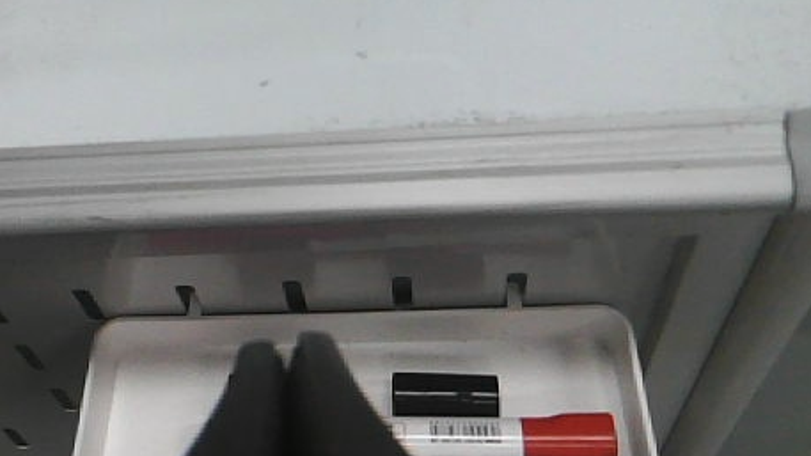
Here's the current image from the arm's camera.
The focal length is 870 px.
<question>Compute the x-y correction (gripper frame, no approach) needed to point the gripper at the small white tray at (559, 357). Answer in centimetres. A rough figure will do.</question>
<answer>right 10 / down 11</answer>
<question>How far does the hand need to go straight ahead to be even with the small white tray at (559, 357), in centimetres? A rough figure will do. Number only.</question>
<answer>18</answer>
